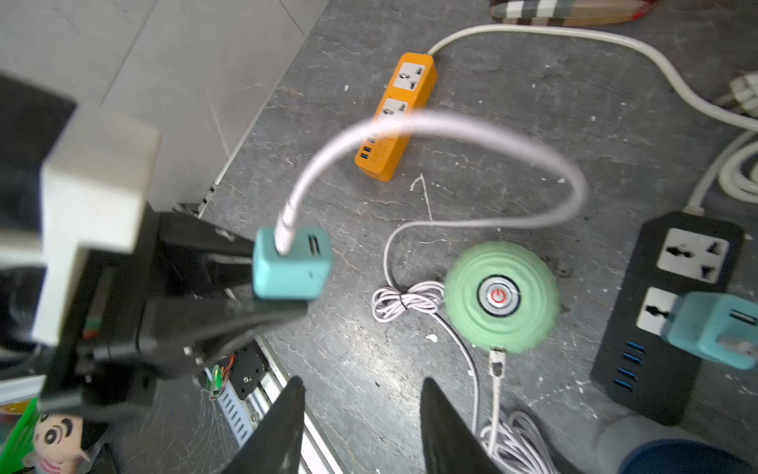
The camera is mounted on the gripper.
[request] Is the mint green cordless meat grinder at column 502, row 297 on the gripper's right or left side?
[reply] right
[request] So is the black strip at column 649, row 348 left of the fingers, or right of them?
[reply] right
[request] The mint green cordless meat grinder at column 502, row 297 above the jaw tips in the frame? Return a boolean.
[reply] true
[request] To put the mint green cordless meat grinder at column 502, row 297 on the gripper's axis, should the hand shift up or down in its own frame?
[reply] down
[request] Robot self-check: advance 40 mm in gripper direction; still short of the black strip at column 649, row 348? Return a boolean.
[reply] true
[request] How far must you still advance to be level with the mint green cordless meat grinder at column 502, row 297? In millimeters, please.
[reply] 95 mm
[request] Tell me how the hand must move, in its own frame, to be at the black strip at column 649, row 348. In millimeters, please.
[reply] right by 231 mm, down by 84 mm, forward by 96 mm
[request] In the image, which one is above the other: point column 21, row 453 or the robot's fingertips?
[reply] the robot's fingertips
